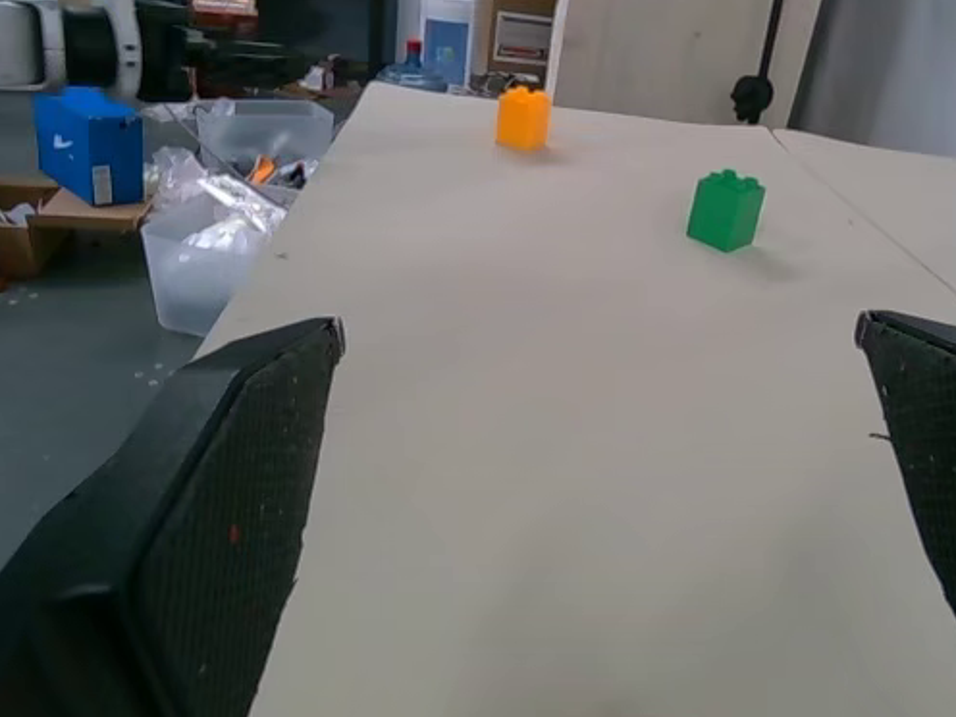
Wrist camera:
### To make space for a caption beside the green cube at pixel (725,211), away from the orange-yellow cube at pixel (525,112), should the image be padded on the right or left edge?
Right

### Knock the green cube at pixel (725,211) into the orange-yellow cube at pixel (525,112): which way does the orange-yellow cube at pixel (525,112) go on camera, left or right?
Left

